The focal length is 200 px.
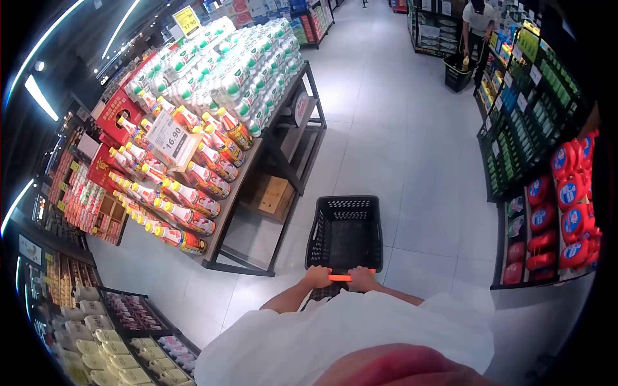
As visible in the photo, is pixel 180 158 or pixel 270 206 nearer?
pixel 180 158

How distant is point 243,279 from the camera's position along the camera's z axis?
154.8 cm

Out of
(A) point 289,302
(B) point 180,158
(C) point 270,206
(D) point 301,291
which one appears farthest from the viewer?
(C) point 270,206

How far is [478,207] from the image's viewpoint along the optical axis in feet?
4.138

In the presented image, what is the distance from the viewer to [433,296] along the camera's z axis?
1132 millimetres

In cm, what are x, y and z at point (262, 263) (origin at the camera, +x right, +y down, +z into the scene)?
(-33.0, 65.8, 148.9)

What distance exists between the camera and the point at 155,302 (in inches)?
66.72

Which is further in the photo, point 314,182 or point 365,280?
point 314,182

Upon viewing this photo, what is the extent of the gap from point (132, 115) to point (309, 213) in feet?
5.577

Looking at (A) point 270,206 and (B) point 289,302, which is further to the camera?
(A) point 270,206

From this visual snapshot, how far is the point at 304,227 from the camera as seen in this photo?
1.664 meters

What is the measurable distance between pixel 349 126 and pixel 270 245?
4.712 ft

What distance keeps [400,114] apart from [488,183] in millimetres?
1201

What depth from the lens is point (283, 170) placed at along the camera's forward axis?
1472mm

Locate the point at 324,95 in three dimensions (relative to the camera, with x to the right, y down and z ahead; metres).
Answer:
(0.276, -1.140, 2.469)

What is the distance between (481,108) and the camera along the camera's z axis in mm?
1628

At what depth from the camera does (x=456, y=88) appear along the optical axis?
71.31 inches

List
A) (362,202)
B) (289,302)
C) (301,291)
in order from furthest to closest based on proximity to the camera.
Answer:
(362,202) > (301,291) > (289,302)

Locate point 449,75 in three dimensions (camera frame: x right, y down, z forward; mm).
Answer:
(1900, -1379, 1796)

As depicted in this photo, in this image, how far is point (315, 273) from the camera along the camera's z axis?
0.658 meters

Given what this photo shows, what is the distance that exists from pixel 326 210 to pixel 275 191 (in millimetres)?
452

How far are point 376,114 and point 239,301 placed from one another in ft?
7.652

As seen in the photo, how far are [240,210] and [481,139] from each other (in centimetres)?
261.9
